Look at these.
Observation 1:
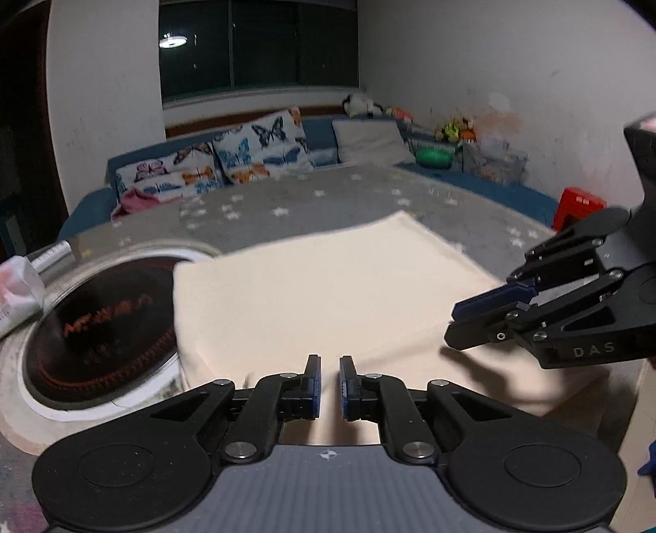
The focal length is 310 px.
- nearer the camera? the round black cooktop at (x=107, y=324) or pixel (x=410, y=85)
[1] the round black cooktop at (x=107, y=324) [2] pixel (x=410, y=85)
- 1
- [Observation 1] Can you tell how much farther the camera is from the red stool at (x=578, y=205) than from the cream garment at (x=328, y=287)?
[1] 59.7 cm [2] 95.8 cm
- 2
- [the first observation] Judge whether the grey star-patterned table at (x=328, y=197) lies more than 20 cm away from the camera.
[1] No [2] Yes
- 2
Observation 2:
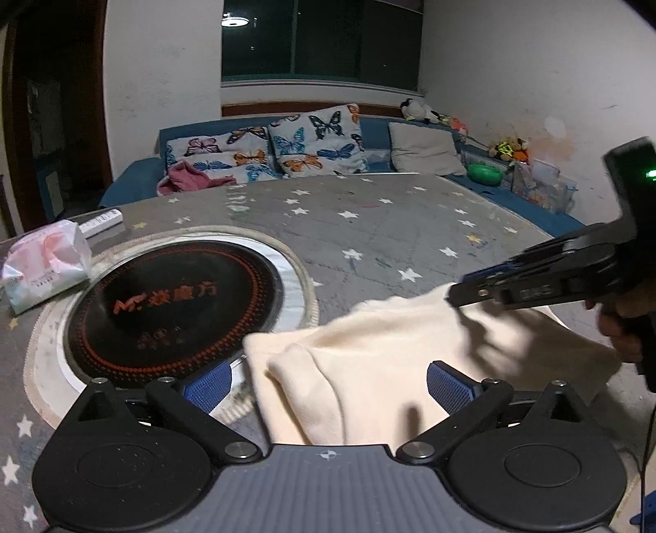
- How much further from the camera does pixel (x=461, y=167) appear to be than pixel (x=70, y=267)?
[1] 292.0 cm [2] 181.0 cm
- 2
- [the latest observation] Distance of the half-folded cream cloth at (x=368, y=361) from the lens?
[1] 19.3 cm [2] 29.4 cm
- 1
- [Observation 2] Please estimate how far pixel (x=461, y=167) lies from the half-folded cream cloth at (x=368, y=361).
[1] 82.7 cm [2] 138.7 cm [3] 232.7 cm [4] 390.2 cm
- 3
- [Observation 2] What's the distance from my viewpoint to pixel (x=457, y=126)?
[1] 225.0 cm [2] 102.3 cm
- 1
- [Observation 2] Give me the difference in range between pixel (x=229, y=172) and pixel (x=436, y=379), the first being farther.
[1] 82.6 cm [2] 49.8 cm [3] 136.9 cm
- 3
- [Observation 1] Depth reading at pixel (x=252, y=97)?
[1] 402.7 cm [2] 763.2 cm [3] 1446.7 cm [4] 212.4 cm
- 4
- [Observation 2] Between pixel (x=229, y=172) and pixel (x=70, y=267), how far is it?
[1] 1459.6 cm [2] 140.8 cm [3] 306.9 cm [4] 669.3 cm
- 2
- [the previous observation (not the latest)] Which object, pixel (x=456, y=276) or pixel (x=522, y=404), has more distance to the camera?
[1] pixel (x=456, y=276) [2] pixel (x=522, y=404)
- 1
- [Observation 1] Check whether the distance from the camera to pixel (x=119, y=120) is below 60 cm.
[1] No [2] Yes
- 1
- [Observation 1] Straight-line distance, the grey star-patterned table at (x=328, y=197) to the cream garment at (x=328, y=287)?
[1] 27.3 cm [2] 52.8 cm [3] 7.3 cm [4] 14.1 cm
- 1
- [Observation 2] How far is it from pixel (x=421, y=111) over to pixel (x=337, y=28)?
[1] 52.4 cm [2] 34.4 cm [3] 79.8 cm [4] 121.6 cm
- 4
